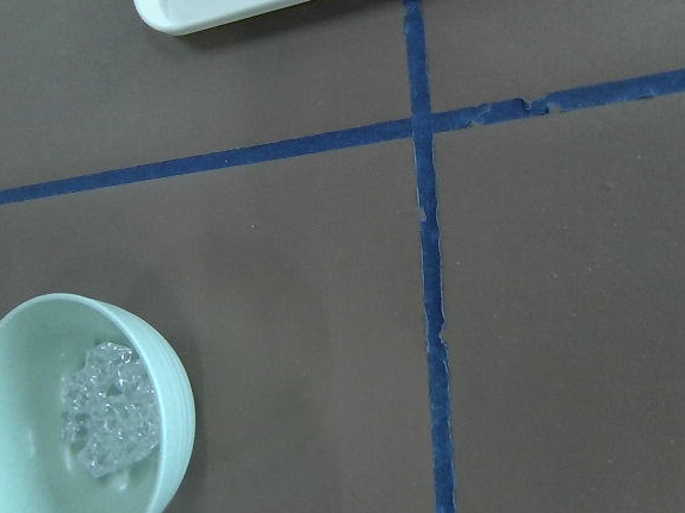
(1) Tell me whether the point at (x=131, y=124) is closer to the camera than the point at (x=618, y=17). Reply YES or NO.
Solution: NO.
(2) Work out how far the point at (x=336, y=267) is from the camera's viewpoint. Roughly is fine.
Solution: I'd estimate 29 centimetres.
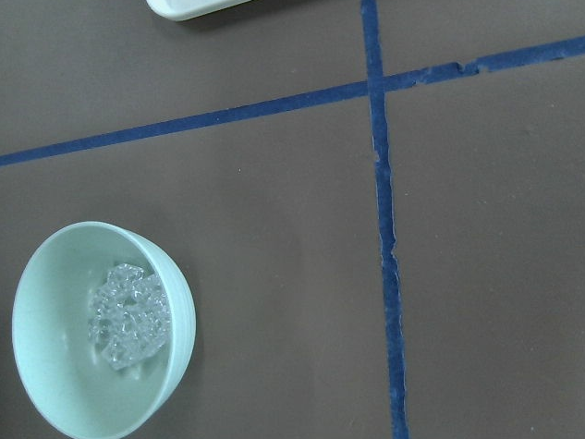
(3) Tell me whether the point at (x=378, y=167) is closer to the camera than the point at (x=2, y=274). Reply YES or NO.
Solution: YES.
(4) Work out how far the point at (x=177, y=267) is from the camera's viewpoint. Roughly is fine.
Solution: I'd estimate 29 centimetres.
